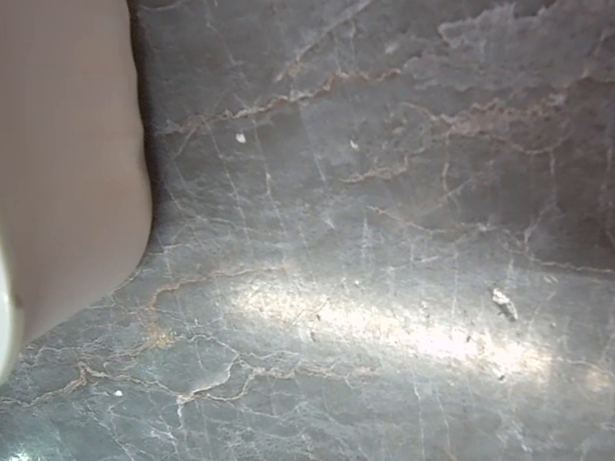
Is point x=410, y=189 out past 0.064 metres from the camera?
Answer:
Yes
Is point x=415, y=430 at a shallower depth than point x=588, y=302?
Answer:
No
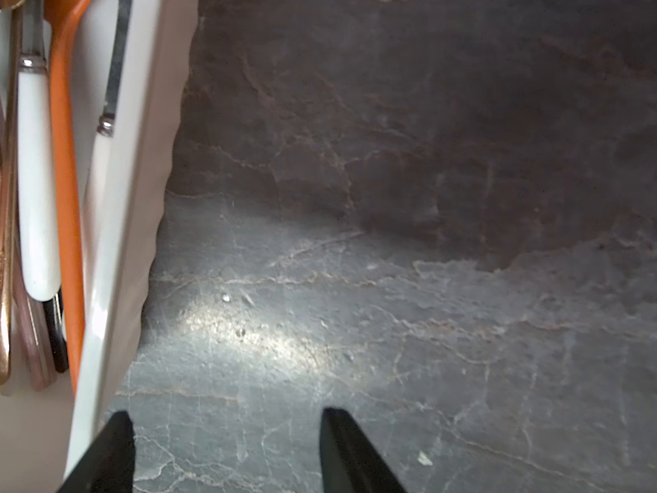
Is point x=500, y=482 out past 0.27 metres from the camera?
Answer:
No
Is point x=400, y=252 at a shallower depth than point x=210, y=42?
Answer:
No
